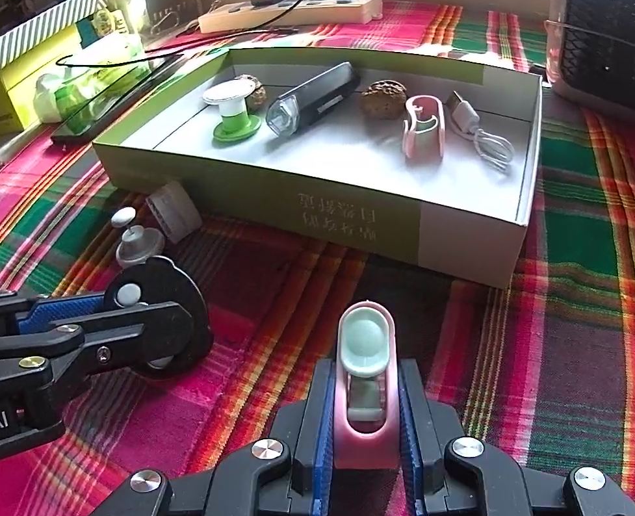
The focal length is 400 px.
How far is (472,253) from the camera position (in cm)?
14.0

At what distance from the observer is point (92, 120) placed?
1.112 ft

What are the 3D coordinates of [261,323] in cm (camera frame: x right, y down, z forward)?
(-2.2, 2.6, 15.5)

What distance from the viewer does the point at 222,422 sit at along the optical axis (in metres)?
0.130

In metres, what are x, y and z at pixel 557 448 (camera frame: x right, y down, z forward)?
(0.077, 0.062, 0.102)

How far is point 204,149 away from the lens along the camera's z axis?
0.250m

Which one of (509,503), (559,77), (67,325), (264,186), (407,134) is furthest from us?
(559,77)

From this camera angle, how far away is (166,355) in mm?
133

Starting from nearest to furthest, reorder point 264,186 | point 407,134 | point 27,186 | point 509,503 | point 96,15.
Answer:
point 509,503 < point 264,186 < point 407,134 < point 27,186 < point 96,15

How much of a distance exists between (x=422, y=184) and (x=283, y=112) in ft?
0.308

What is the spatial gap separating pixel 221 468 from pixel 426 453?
1.69 inches

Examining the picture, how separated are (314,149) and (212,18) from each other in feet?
1.343

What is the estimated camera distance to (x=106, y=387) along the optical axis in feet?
0.475

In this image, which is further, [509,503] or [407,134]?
[407,134]

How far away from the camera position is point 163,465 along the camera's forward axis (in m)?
0.121

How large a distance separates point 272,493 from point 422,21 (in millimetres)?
494

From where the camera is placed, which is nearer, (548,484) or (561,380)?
(548,484)

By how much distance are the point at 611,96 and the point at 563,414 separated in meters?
0.233

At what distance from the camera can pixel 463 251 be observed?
0.142 m

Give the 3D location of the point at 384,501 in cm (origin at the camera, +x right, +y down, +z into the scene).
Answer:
(1.9, 7.4, 10.4)

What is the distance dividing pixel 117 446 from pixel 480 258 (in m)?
0.156

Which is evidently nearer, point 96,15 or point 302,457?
point 302,457

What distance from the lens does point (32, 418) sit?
70 mm
